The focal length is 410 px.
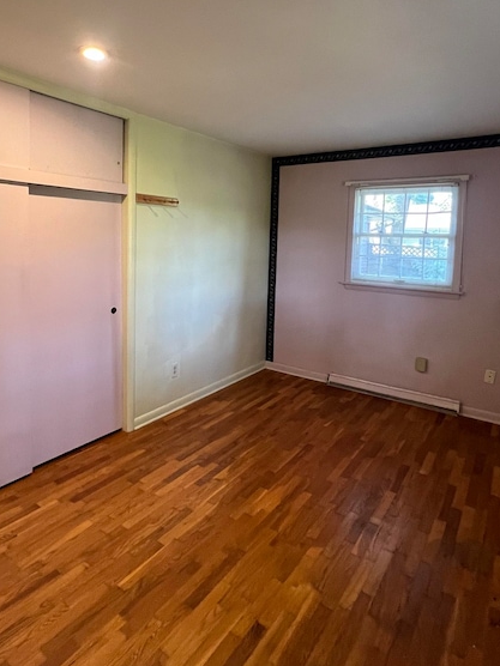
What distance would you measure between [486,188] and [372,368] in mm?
1932

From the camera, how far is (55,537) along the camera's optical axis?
2201 millimetres

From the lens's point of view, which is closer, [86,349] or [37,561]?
[37,561]

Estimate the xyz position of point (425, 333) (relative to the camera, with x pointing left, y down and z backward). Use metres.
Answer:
(-1.61, -0.04, -3.95)

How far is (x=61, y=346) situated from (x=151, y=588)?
1492 millimetres

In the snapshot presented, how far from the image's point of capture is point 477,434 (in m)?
3.56

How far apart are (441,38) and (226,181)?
2351 millimetres

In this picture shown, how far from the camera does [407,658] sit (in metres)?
1.74

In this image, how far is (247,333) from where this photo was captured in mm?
4559

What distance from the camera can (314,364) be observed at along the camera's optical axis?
4629mm

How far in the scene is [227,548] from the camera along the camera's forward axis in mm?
2210

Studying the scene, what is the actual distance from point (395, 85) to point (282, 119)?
0.94 m

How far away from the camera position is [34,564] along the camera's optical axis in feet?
6.66

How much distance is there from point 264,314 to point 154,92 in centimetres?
284

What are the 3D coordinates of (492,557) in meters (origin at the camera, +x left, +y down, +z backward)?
(-1.16, 1.05, -2.27)

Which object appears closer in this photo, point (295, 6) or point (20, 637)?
point (295, 6)

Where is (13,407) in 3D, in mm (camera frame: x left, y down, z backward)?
(1405, 420, -2476)

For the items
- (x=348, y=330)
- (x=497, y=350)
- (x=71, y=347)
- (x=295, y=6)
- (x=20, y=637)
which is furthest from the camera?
(x=348, y=330)

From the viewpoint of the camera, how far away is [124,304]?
307 centimetres

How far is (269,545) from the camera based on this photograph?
224cm

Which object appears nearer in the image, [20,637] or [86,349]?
[20,637]

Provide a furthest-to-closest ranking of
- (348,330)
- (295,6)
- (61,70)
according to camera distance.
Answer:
(348,330) → (61,70) → (295,6)

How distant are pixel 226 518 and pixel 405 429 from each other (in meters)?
1.83
